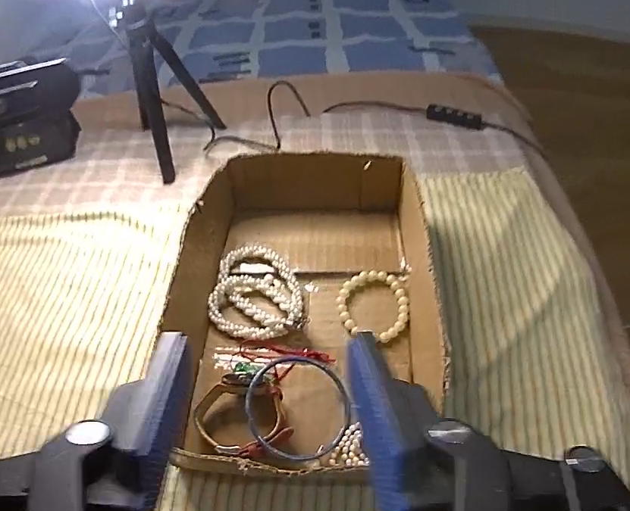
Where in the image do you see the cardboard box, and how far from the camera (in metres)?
(419,266), 0.336 metres

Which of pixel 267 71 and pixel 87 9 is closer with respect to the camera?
pixel 267 71

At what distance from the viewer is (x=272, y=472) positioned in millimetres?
243

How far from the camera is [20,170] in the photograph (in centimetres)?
52.3

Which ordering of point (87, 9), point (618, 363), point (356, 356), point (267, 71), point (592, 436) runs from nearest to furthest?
point (356, 356), point (592, 436), point (618, 363), point (267, 71), point (87, 9)

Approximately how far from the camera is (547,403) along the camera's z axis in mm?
300

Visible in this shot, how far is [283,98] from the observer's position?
1.941 feet

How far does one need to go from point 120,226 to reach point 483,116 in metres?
0.441

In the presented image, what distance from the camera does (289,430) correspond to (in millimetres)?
282

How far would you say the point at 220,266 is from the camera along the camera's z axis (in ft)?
1.291

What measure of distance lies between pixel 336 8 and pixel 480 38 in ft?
2.868

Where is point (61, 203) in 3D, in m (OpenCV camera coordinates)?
(-0.289, -0.057, 0.475)

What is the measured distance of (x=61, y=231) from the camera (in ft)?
1.437

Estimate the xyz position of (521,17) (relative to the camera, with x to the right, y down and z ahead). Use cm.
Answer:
(84.7, -91.7, 154.9)

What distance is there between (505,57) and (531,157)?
1.132 meters

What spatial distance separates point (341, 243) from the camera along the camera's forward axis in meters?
0.404

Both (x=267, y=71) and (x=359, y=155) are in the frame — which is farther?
(x=267, y=71)

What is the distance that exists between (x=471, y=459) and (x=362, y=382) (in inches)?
1.34
